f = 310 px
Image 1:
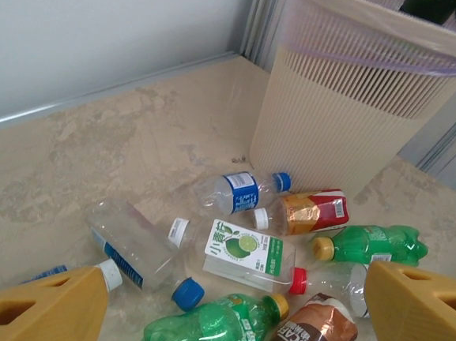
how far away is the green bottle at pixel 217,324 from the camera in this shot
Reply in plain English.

The z-distance from the camera to the green bottle at pixel 217,324 is 12 inches.

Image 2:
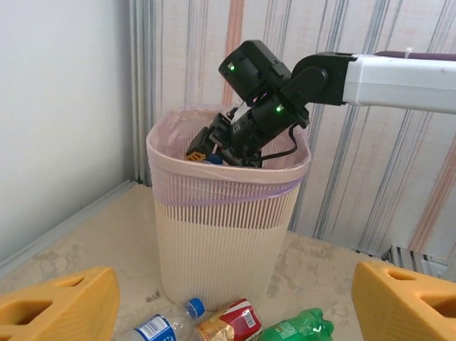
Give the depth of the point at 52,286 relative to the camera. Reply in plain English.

Measured from the camera, the point at 52,286 is 3 inches away.

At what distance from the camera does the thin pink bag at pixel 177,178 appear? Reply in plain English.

From where the picture was taken, the thin pink bag at pixel 177,178 is about 16 inches away.

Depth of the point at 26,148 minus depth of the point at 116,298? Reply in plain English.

How much farther the point at 26,148 is than the point at 116,298 from the camera: 22 inches.

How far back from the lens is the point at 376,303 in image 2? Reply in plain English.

The depth of the point at 376,303 in image 2 is 3 inches.

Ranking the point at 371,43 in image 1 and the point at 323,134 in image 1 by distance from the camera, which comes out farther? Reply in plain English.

Between the point at 371,43 in image 1 and the point at 323,134 in image 1, the one lying at greater depth is the point at 323,134 in image 1.

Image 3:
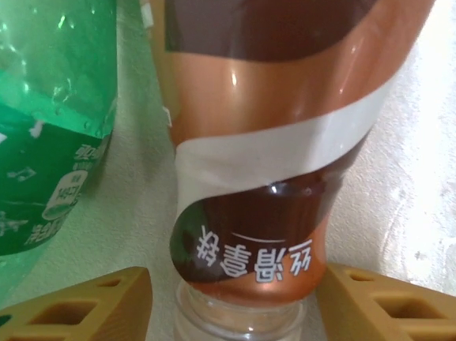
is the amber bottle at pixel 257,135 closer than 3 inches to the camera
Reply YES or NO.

YES.

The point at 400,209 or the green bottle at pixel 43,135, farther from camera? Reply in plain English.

Between the point at 400,209 and the green bottle at pixel 43,135, the object deeper in the scene is the point at 400,209.

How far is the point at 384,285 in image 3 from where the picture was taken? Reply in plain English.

The point at 384,285 in image 3 appears at a camera distance of 3 inches.

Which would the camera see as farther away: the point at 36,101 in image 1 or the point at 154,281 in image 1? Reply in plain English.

Between the point at 36,101 in image 1 and the point at 154,281 in image 1, the more distant from the lens is the point at 36,101 in image 1.

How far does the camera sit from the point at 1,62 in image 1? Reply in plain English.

The distance between the lens and the point at 1,62 in image 1 is 20 inches.

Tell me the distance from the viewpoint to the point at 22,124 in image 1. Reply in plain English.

The point at 22,124 in image 1 sits 19 inches from the camera.

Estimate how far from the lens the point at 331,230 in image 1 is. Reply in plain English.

The camera is separated from the point at 331,230 in image 1 by 17 inches.

